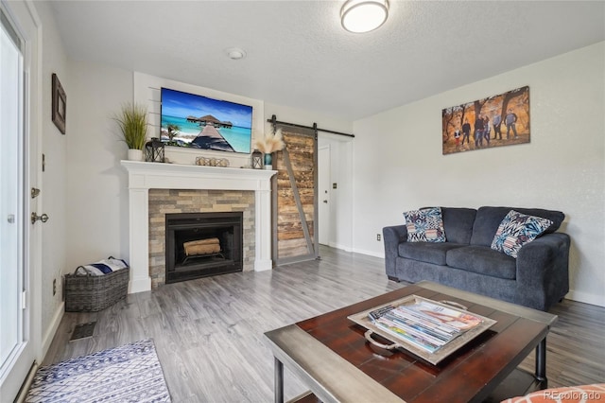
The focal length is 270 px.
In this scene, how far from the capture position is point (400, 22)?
2.15 m

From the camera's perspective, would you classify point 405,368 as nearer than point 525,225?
Yes

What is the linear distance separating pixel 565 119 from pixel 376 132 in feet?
7.72

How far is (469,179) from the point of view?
3418 mm

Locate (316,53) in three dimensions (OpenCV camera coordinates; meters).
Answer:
(0.13, -1.45, 2.63)

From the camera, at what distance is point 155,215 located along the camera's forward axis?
3061 mm

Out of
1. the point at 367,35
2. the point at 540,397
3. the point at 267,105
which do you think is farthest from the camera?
the point at 267,105

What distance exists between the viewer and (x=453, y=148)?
3547 mm

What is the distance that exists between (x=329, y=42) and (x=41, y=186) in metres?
2.43

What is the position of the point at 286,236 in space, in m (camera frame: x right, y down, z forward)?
(-0.24, 0.54, 4.11)

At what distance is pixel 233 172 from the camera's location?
11.5 ft

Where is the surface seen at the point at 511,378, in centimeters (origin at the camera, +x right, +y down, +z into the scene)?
(103, 87, 131)

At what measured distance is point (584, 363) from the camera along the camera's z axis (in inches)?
62.8

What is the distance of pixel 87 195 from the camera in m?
2.74

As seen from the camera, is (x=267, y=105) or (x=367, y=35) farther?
(x=267, y=105)

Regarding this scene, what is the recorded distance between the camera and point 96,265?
2541 millimetres

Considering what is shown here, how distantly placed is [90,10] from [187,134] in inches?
55.2

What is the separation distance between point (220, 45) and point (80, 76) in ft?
5.08

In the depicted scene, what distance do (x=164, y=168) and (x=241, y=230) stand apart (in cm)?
125

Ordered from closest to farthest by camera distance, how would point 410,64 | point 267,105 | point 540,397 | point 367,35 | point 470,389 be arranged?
point 540,397 < point 470,389 < point 367,35 < point 410,64 < point 267,105

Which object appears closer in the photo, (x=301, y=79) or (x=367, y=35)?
(x=367, y=35)

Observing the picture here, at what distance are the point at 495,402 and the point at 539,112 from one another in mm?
3009

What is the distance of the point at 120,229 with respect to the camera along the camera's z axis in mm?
2906
